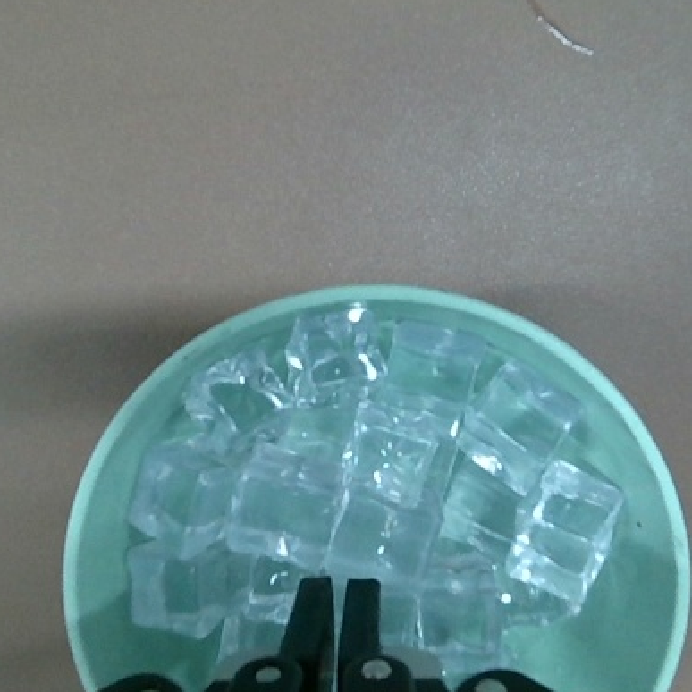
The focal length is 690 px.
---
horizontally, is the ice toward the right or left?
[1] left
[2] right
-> [2] right
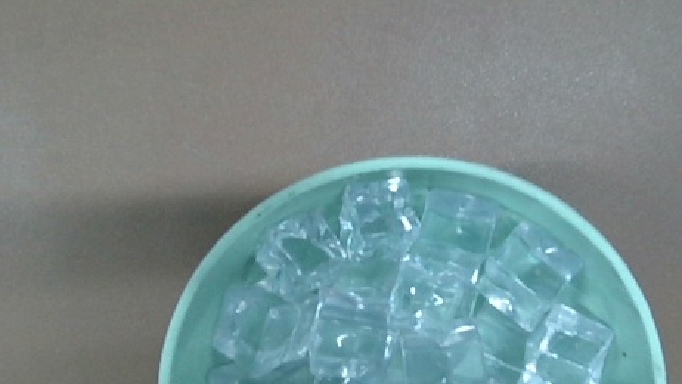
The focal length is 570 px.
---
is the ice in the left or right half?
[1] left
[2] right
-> [2] right
